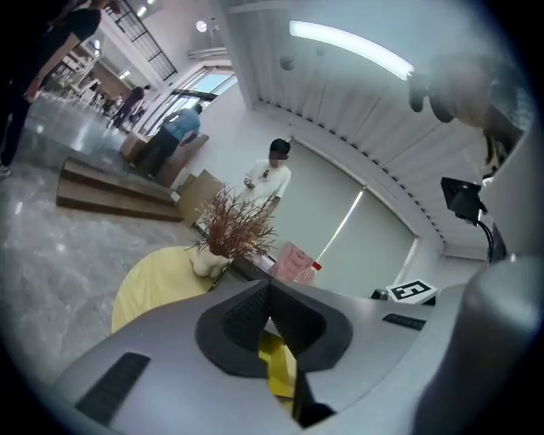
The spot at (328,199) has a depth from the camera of 2.16 m.
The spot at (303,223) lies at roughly 2.17 m from the camera.
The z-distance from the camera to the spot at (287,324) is 0.07 m.
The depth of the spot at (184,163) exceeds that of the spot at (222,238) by 1.88 m.
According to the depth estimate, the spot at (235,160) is 2.23 m from the camera.
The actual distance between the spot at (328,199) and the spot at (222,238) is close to 2.22 m.
